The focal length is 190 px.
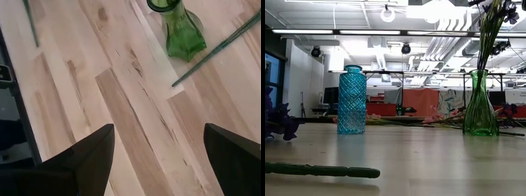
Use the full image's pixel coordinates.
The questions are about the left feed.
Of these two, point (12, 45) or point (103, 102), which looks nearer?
point (103, 102)

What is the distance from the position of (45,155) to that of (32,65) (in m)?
0.199

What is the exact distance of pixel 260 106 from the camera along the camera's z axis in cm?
23.6

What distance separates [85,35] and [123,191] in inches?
11.61

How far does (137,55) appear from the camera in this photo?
0.319 m

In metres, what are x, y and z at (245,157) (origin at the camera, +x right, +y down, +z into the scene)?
(0.043, 0.022, 0.065)

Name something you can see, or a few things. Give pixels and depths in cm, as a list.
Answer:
- green vase [180,30]: 23.6 cm
- loose stem [216,50]: 26.6 cm

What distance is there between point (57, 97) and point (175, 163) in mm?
263

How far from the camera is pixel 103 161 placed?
0.277 feet

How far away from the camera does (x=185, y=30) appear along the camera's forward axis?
0.237 meters

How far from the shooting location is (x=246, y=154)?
6.5 centimetres

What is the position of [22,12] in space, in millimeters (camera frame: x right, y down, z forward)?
(-258, -204, 462)

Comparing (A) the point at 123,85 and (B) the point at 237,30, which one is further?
(A) the point at 123,85

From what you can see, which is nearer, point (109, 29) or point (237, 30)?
point (237, 30)

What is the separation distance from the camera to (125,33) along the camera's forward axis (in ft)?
1.092

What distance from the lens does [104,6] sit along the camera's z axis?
1.175 feet

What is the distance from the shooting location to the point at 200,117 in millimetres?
268

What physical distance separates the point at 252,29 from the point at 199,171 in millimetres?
214
